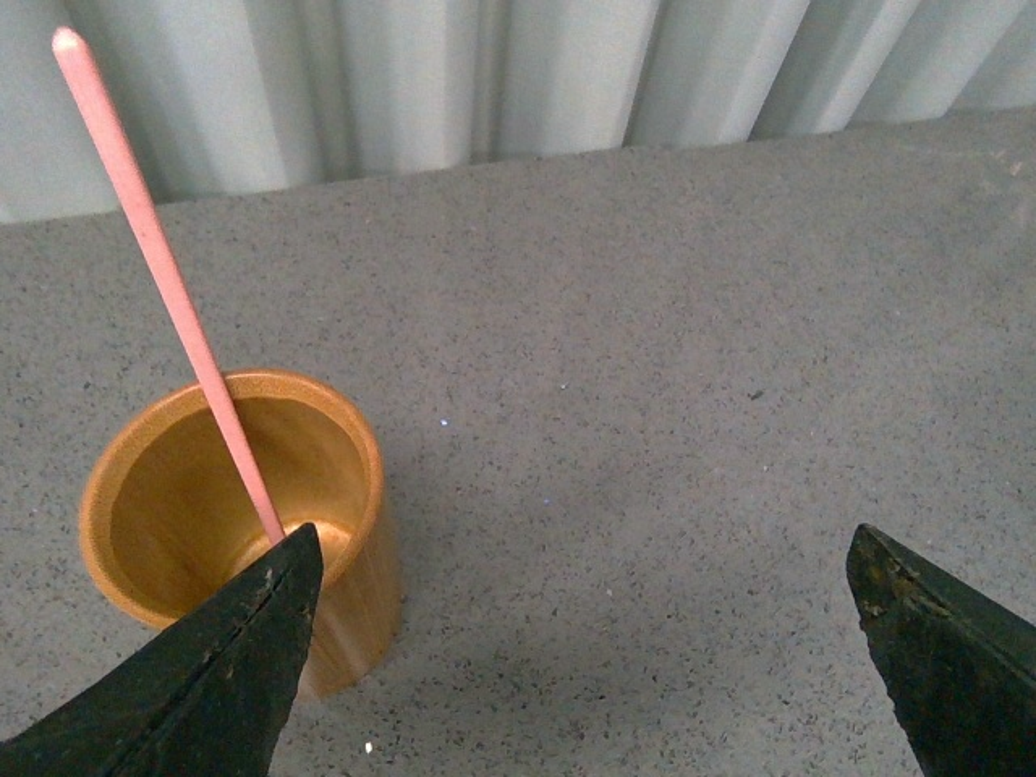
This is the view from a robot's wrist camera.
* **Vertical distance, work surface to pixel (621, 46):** 0.08 meters
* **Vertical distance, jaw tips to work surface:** 0.21 meters
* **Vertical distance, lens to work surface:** 0.31 meters
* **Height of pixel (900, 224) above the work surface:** 0.00 meters
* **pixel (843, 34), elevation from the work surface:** 0.08 meters
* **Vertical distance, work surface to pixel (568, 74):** 0.05 meters
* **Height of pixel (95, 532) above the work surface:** 0.13 meters
